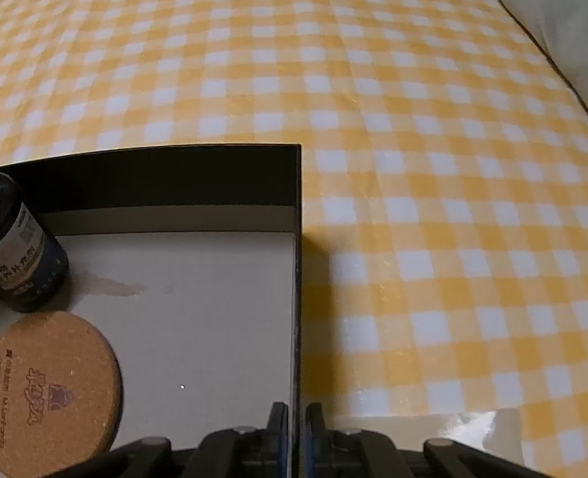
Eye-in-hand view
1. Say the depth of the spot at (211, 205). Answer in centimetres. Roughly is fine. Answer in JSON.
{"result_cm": 22}
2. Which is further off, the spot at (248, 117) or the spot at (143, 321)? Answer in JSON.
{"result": "spot at (248, 117)"}
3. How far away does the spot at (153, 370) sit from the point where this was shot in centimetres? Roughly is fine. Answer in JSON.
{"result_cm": 19}
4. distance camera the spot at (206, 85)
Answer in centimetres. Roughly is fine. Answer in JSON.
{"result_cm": 30}
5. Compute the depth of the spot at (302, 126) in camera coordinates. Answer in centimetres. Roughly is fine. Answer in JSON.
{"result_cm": 28}
